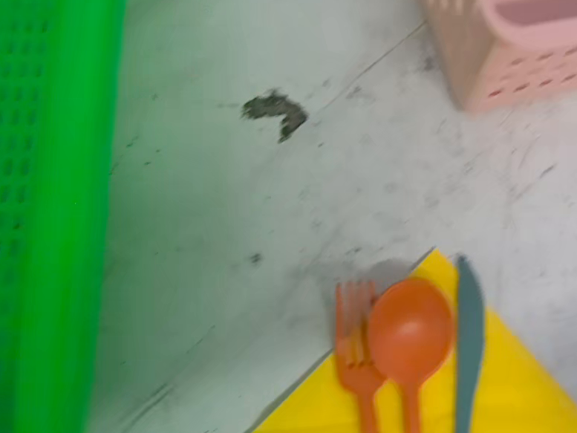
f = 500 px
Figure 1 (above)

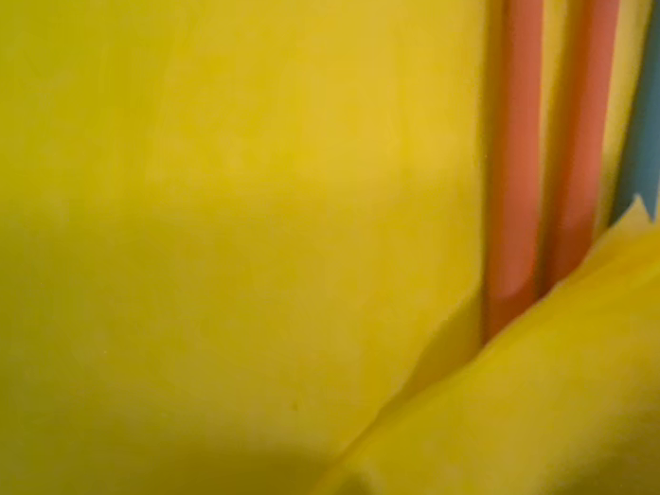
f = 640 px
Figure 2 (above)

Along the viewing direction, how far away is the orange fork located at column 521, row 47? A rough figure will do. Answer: 10 cm.
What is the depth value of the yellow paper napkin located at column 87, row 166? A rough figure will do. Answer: 8 cm.
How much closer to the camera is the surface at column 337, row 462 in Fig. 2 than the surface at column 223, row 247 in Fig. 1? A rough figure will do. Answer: 16 cm.
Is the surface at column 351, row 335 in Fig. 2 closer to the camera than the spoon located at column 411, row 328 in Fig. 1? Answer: Yes.
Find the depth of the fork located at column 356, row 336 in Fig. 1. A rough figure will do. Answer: 23 cm.
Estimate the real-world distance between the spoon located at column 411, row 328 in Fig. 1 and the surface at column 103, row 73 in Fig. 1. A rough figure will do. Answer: 14 cm.
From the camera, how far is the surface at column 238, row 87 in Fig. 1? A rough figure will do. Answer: 28 cm.
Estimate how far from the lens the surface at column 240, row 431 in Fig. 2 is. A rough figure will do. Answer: 9 cm.
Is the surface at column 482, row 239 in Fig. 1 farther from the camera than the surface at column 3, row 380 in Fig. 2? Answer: Yes.
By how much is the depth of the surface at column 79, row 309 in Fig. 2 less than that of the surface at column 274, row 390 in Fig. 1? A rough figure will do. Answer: 15 cm.
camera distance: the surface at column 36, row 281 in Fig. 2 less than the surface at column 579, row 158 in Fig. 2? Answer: Yes.
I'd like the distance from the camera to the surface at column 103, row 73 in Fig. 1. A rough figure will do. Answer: 17 cm.
